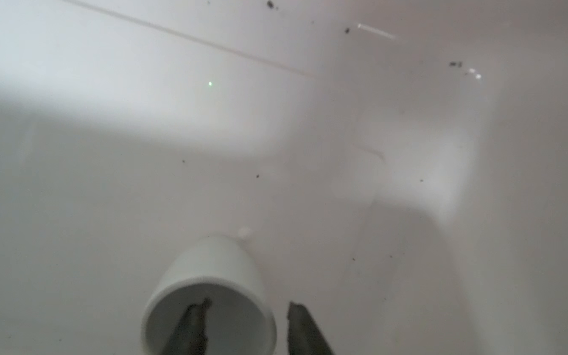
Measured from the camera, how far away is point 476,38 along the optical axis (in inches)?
4.70

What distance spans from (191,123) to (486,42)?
120mm

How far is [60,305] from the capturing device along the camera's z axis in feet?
0.413

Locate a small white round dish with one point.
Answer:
[216, 264]

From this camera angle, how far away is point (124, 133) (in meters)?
0.106

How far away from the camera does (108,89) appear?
100 millimetres

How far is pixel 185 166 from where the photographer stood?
0.378 ft

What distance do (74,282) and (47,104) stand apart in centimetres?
7.7

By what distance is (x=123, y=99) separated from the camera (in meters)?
0.102

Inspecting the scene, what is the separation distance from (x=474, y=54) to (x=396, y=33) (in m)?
0.034

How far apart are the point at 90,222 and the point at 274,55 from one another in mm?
102

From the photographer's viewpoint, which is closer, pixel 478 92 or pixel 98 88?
pixel 98 88

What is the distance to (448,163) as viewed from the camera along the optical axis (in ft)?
0.445

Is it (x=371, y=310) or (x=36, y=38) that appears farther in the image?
(x=371, y=310)

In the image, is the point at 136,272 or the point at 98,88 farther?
the point at 136,272

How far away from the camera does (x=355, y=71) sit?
115mm

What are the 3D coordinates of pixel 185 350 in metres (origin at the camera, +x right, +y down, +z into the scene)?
(-0.026, 0.041, 0.072)

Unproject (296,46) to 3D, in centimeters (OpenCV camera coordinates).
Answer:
(0.4, -4.7, 10.8)
